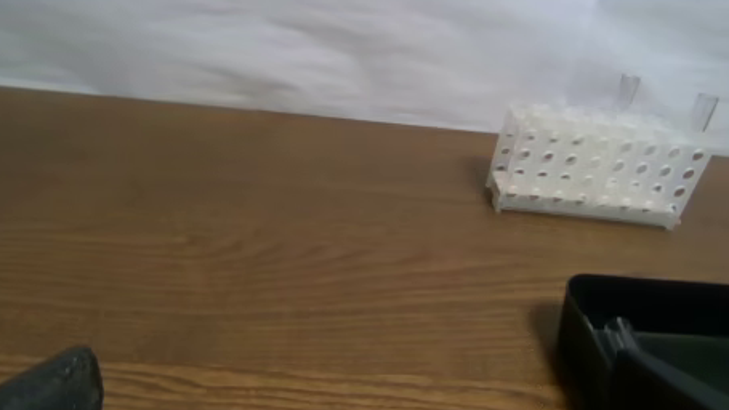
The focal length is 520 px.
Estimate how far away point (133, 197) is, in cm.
44.1
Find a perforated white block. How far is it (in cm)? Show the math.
Position in the image: (593, 164)
Edges: (593, 217), (604, 112)
Apparent size = sqrt((604 - 593)^2 + (217 - 112)^2) = 106 px
Actual size ≈ 9.9 cm
Distance from the camera = focal length * actual size / apparent size = 520 * 9.9 / 106 = 48.6 cm
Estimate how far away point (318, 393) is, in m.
0.294
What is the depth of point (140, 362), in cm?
29.8
